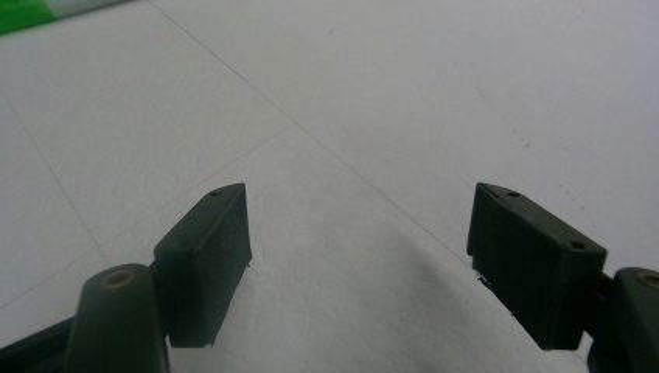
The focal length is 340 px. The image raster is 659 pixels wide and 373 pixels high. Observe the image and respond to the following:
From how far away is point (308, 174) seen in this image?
0.465 ft

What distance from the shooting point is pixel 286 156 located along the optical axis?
14.7 cm

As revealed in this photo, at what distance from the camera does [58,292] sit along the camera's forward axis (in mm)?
111

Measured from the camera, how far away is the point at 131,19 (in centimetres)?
19.6

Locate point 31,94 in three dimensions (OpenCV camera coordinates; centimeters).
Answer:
(-14.2, -4.5, 16.0)

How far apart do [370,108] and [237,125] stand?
64mm

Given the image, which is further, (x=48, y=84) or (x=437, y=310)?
(x=48, y=84)

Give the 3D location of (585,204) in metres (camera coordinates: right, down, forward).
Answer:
(0.108, 0.007, 0.140)

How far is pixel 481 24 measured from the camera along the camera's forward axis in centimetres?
21.1

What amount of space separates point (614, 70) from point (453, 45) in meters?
0.09

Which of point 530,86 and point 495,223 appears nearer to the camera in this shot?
point 495,223

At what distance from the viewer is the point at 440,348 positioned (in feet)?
0.35

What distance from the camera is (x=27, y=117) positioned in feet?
0.50

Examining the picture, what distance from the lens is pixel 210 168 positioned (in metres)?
0.14

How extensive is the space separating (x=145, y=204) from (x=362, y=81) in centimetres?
11.7

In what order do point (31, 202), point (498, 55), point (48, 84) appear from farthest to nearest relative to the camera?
point (498, 55) > point (48, 84) > point (31, 202)

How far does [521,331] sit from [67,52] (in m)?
0.24
